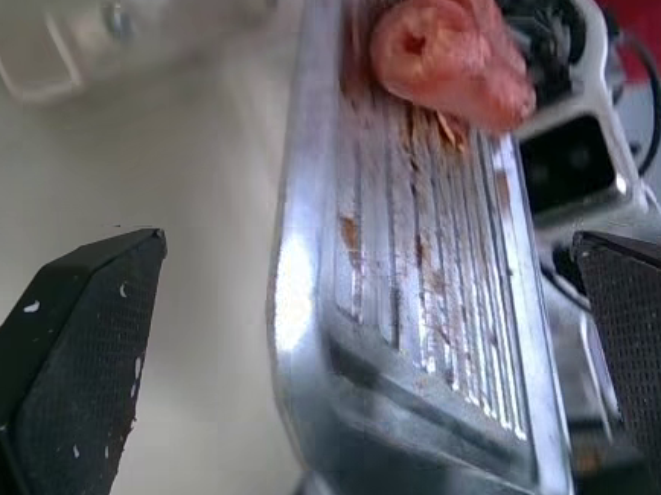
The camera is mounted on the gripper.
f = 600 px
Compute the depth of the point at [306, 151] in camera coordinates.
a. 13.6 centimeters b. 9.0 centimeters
b
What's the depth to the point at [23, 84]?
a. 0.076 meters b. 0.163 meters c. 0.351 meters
b
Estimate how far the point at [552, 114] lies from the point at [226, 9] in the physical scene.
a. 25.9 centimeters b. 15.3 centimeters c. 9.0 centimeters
b
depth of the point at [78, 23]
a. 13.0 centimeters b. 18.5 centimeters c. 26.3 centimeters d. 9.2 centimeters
b
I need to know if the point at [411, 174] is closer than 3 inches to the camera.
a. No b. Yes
a
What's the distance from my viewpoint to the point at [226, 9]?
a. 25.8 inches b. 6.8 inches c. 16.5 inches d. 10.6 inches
d
